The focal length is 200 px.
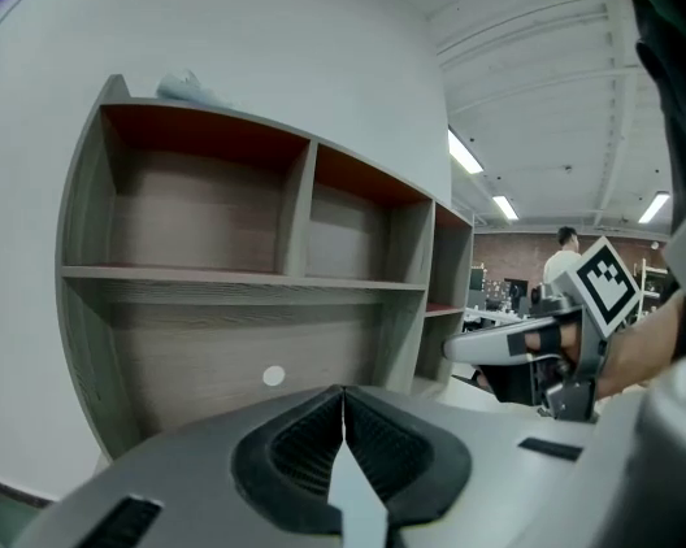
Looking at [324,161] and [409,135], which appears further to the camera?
[409,135]

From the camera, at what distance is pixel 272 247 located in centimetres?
37.2

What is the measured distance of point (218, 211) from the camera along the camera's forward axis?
1.017 ft

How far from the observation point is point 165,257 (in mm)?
262

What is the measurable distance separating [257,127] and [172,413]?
53.0 centimetres

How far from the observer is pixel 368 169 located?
0.342 m

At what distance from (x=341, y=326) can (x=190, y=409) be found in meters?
0.388

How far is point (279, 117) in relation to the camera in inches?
13.92

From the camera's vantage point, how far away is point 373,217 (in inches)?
20.05

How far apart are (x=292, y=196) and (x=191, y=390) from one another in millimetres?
409

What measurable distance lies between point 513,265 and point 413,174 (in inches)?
215.85

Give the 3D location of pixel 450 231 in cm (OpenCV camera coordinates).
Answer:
(37.4, -15.2, 64.0)

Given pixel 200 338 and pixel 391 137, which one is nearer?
pixel 200 338

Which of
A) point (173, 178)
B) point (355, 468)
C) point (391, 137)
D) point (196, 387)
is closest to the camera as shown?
point (355, 468)

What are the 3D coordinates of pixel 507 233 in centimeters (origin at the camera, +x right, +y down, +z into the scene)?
(435.0, -116.3, 436.1)

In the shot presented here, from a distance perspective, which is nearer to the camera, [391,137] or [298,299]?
[298,299]

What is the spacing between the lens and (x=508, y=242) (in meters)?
4.324

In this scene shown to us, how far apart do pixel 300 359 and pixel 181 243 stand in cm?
34.0

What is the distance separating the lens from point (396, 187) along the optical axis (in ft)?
1.321

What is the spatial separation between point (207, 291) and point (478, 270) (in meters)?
2.900

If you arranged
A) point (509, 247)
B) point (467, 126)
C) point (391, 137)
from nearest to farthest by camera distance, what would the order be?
1. point (391, 137)
2. point (467, 126)
3. point (509, 247)

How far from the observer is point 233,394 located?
331mm

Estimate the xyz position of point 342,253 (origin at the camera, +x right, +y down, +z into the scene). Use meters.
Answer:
(-0.001, -0.048, 0.463)
